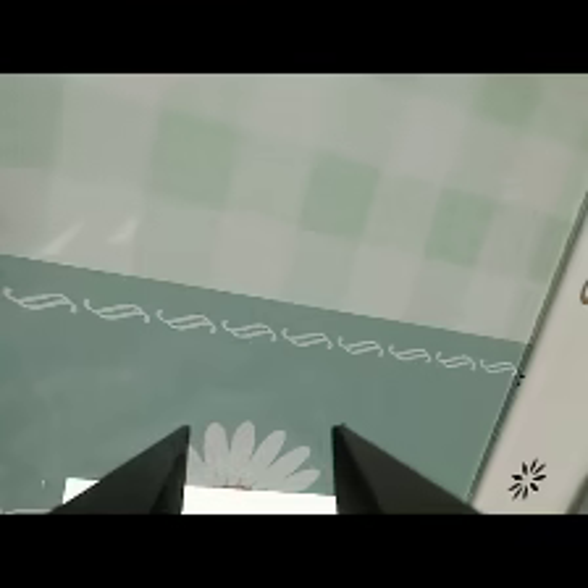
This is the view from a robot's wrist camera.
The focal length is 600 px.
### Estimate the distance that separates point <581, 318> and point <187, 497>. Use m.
Measured in 3D, the distance from point <581, 318> to point <187, 497> is 0.276 m.

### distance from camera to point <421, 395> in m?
In camera coordinates, point <421, 395> has a depth of 0.387 m.

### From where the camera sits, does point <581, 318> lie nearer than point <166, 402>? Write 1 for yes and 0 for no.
0

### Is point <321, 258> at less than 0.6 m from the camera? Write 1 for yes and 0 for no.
1

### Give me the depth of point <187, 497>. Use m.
The camera sees point <187, 497> at a depth of 0.356 m.

